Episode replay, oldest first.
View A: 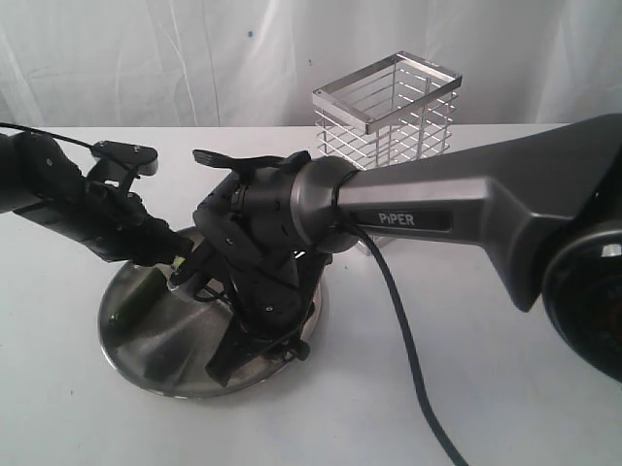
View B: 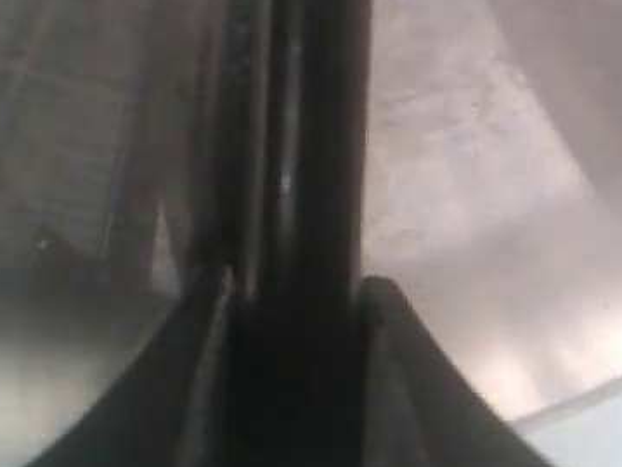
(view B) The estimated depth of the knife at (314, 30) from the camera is 0.11m.
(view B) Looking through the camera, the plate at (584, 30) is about 0.12m away.
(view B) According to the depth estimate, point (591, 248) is 0.14m from the camera.
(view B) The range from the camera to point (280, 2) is 0.11m.
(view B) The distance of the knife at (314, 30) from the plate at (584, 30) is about 0.04m.
